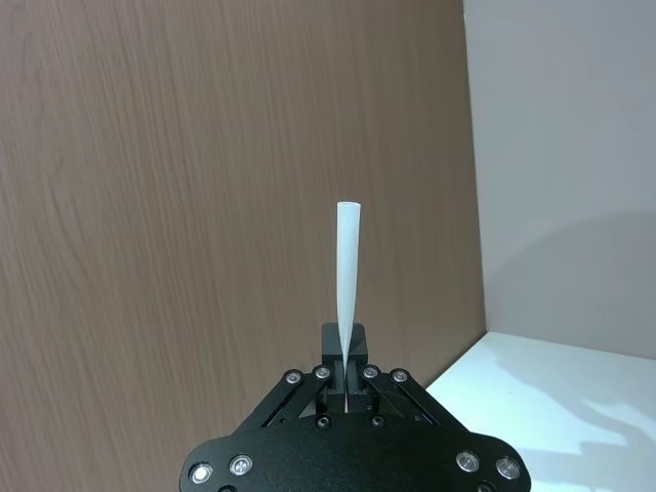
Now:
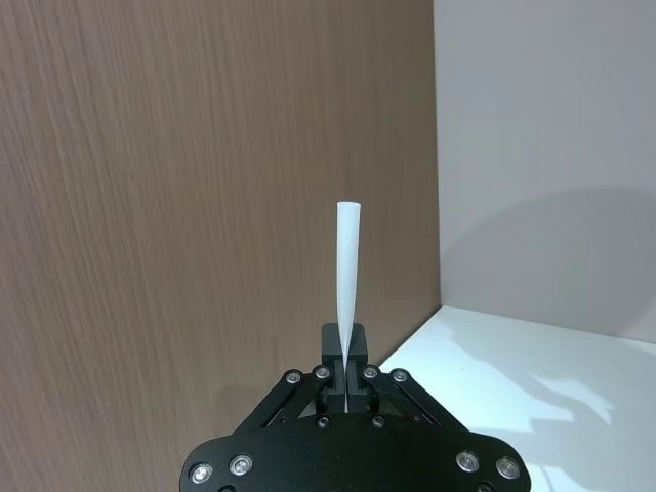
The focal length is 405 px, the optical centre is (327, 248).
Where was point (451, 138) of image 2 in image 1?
[488, 169]
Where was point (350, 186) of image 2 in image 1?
[391, 217]
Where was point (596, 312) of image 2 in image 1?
[648, 336]
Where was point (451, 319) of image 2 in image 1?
[497, 344]
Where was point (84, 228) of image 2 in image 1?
[172, 257]
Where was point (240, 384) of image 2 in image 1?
hidden
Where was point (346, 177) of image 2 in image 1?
[388, 210]
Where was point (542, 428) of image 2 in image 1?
[592, 451]
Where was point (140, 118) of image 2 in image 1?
[215, 167]
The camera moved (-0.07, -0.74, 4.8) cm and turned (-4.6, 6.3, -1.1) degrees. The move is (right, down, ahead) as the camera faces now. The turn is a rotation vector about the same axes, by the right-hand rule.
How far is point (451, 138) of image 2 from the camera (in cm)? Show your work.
In image 1: (488, 169)
Lens distortion: small
Corrected for the turn = (488, 169) rotated by (4.6, -6.3, 1.1) degrees = (443, 141)
Shift in x = 443 - 451 = -8 px, too small to triangulate
Depth ~ 70.6 cm
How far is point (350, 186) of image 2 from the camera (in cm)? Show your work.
In image 1: (391, 217)
Lens distortion: small
Corrected for the turn = (391, 217) rotated by (4.6, -6.3, 1.1) degrees = (347, 185)
Shift in x = 347 - 350 = -3 px, too small to triangulate
Depth ~ 52.1 cm
